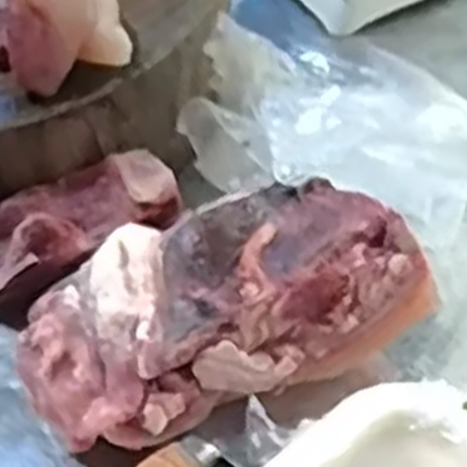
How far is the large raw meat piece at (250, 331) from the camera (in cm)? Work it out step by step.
Endpoints: (24, 383), (410, 229)
Real size ≈ 22.3 cm
Apparent size = √((410 − 24)² + (383 − 229)²) = 416 px
Focal length ≈ 980 px
Distance from the camera = focal length × real size ÷ apparent size = 980 × 22.3 ÷ 416 = 52.5 cm
